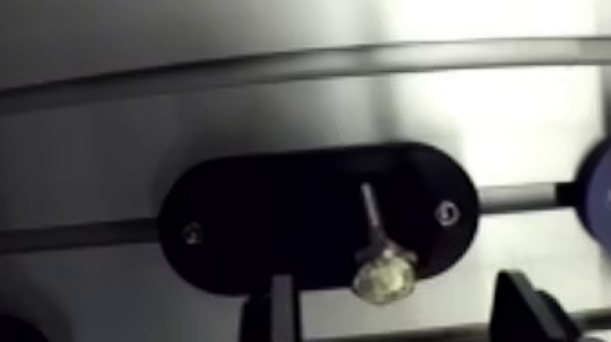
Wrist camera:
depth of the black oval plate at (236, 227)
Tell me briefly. In this image, the depth of the black oval plate at (236, 227) is roughly 21.7 centimetres.
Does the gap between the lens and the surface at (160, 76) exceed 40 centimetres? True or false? False.
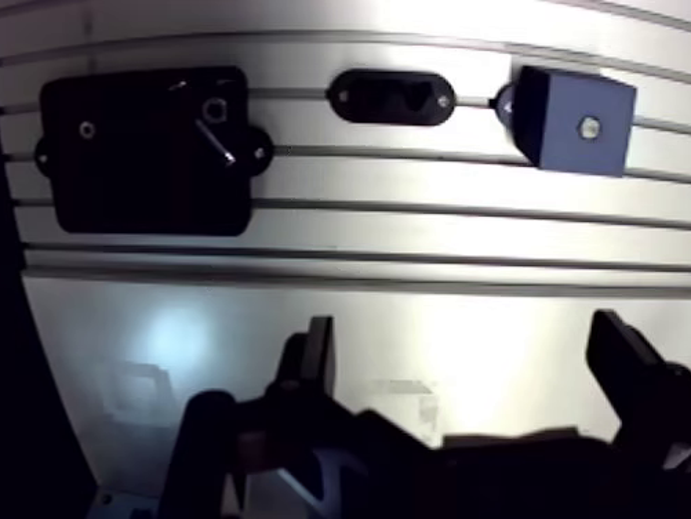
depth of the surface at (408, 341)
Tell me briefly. In this image, the depth of the surface at (408, 341) is roughly 51.9 centimetres.
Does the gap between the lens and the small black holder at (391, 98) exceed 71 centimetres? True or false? False.
